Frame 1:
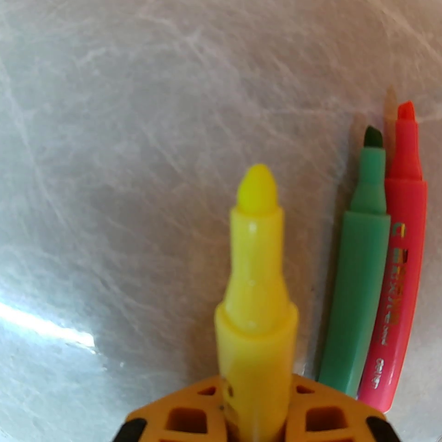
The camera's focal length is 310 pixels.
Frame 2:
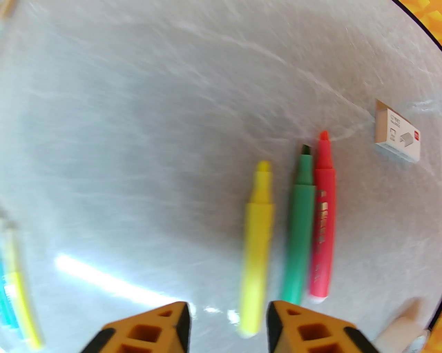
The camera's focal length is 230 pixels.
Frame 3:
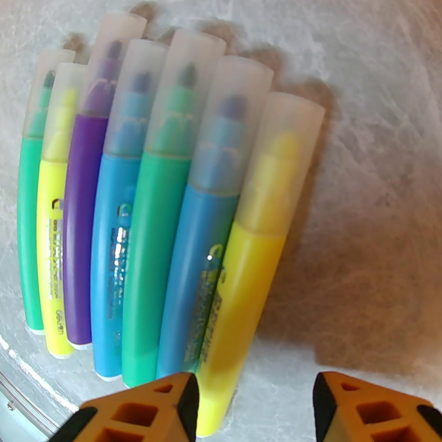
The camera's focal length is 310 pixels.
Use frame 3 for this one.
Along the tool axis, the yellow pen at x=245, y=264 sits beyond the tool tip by one centimetre.
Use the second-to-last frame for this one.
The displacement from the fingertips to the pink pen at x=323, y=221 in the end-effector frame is six centimetres right, zero centimetres up and six centimetres forward.
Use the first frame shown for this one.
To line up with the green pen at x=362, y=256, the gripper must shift right.
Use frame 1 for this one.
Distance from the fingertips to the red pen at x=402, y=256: six centimetres.
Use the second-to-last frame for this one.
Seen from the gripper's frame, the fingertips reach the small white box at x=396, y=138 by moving fourteen centimetres right, six centimetres up and nine centimetres forward.
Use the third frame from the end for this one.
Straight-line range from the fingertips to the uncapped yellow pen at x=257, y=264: six centimetres.
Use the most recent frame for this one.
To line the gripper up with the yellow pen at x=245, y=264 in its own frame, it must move four centimetres up.
